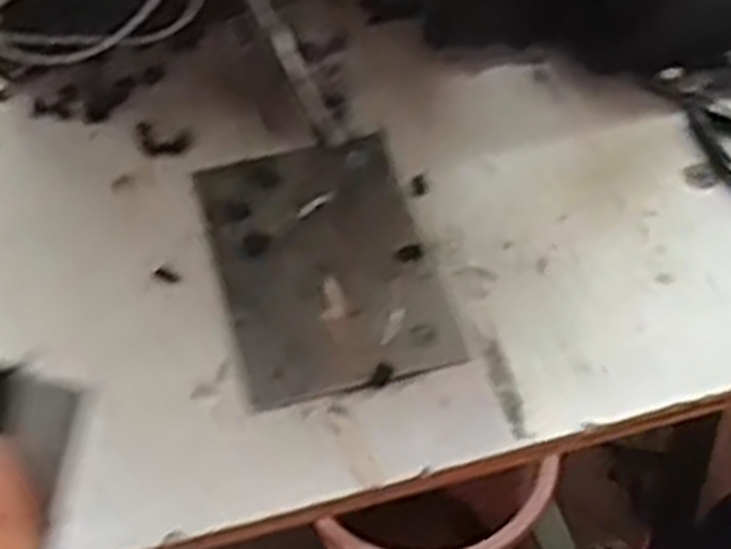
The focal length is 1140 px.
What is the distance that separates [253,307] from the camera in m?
0.494

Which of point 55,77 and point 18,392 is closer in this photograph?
point 18,392

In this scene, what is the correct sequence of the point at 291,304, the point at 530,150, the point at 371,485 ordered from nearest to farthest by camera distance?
the point at 371,485 → the point at 291,304 → the point at 530,150

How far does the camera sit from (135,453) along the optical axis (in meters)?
0.449

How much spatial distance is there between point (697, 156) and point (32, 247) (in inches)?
12.18

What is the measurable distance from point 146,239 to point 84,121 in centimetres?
8.5

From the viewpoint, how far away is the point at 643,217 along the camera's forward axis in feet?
1.719

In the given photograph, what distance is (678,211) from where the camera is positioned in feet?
1.711

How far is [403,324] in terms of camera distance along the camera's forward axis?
483 millimetres

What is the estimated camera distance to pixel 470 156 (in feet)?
1.808

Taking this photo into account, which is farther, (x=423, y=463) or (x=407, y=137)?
(x=407, y=137)

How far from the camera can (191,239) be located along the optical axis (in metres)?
0.520

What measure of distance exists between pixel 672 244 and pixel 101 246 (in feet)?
0.840

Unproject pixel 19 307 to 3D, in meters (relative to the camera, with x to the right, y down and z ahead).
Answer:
(-0.152, 0.015, 0.501)

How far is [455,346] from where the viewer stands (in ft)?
1.568

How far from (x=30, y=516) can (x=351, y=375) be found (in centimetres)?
14.9

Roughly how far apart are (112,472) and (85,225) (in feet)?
0.443

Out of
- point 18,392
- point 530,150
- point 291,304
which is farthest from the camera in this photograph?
point 530,150

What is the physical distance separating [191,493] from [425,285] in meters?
0.137

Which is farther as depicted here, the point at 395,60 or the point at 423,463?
the point at 395,60

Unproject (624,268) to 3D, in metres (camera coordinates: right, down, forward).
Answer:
(0.114, -0.002, 0.504)

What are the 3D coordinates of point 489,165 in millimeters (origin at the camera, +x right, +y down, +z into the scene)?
(59, -51, 549)

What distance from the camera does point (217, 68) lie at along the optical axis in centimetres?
58.5
